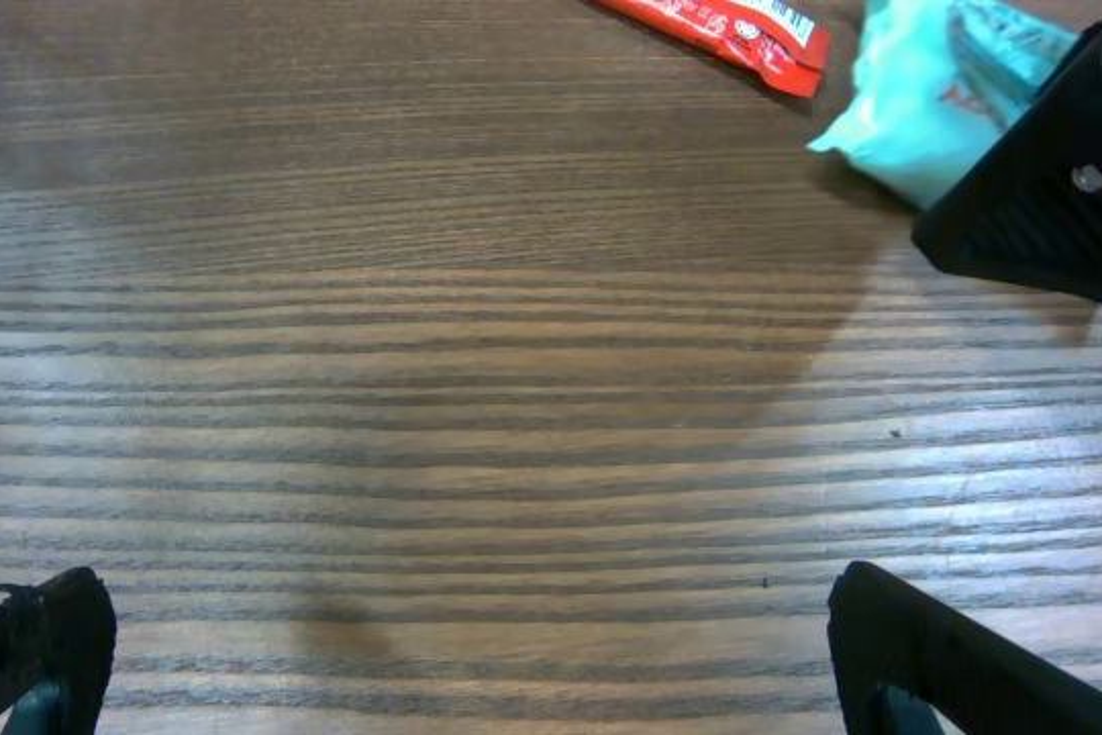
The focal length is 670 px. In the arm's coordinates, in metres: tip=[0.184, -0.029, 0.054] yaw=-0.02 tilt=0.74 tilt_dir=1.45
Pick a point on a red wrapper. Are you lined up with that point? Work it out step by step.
Red wrapper: pixel (756, 31)
Where the gripper would land if lowered vertically: (458, 585)
Gap right in the image ≈ 0.090 m
Gap up in the image ≈ 0.165 m
Image right, in the arm's axes = (cos(yaw), sin(yaw)) = (cos(-0.02), sin(-0.02)) = (1.000, -0.020)
Image up, in the arm's axes = (-sin(yaw), cos(yaw)) = (0.020, 1.000)
Move = gap right * image right + gap up * image up = 0.090 * (1.000, -0.020) + 0.165 * (0.020, 1.000) = (0.093, 0.163) m
Goal = tip + move = (0.184, -0.029) + (0.093, 0.163) = (0.277, 0.134) m
Length of the move = sqrt(0.093^2 + 0.163^2) = 0.188 m
Lined up (within 0.02 m)? 0.188 >= 0.02, so no
